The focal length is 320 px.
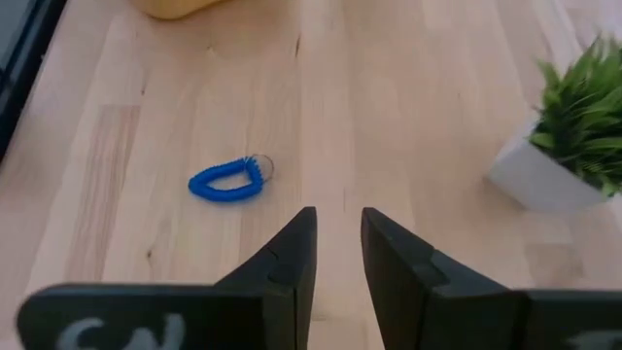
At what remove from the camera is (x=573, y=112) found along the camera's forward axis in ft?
0.647

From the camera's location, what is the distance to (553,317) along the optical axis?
0.115 feet

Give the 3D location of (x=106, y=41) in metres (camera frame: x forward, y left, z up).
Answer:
(0.299, 0.194, 0.127)

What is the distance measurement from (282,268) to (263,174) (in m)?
0.201

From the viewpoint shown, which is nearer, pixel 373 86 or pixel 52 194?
pixel 52 194

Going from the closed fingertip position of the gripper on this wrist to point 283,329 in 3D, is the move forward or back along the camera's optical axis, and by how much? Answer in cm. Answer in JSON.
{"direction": "back", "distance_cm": 6.1}

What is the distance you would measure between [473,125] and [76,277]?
1.158 feet

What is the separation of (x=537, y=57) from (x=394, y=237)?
1.266ft

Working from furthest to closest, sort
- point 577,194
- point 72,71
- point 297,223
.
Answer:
point 72,71
point 577,194
point 297,223

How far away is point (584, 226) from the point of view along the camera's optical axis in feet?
0.904

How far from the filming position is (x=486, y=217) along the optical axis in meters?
0.269

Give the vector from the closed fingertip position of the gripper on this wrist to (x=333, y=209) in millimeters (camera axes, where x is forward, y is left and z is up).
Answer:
(148, -8, -9)

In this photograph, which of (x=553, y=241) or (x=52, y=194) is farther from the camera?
(x=553, y=241)

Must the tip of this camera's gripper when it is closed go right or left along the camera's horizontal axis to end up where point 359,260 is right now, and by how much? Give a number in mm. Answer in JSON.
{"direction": "right", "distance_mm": 27}

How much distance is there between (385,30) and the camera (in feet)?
1.125

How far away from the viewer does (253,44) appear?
0.316 meters

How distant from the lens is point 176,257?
9.06 inches

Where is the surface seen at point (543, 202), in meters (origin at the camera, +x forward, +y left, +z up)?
(0.250, -0.185, -0.022)

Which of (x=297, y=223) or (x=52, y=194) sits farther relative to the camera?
(x=52, y=194)

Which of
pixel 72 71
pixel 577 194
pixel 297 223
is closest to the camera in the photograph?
pixel 297 223

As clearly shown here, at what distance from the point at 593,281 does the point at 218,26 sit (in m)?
0.407

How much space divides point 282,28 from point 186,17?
9.8 centimetres

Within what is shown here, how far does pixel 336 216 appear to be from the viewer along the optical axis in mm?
256

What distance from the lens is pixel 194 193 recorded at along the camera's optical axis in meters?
0.244

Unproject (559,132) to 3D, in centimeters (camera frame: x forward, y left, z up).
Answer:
(20.5, -16.3, 2.8)

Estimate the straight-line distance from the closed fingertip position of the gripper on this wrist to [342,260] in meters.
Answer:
0.142

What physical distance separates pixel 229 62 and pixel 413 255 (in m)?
0.283
